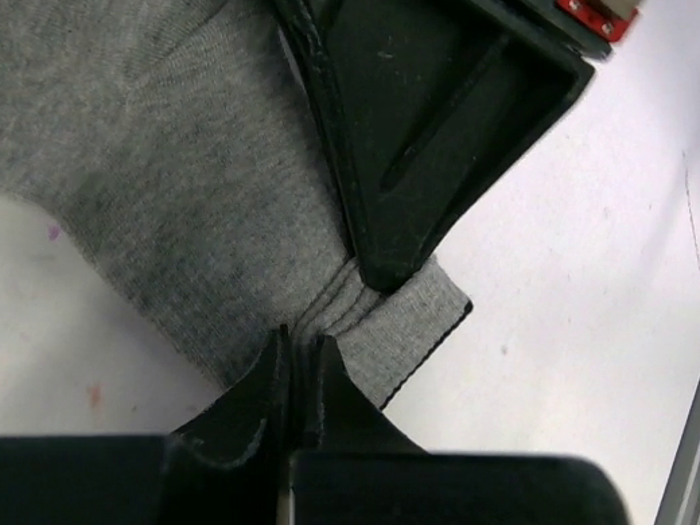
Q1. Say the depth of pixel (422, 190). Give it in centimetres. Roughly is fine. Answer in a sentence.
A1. In this image, the depth of pixel (422, 190) is roughly 14 centimetres.

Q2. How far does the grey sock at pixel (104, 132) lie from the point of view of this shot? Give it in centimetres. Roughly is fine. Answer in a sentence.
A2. The grey sock at pixel (104, 132) appears at a camera distance of 13 centimetres.

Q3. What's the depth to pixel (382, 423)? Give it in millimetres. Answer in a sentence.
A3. Pixel (382, 423) has a depth from the camera of 84 millimetres.

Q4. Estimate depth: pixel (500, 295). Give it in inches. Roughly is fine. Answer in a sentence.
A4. From the lens, pixel (500, 295) is about 8 inches away.

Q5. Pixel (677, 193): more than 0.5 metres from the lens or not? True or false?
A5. False

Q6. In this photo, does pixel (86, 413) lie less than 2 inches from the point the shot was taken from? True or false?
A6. False

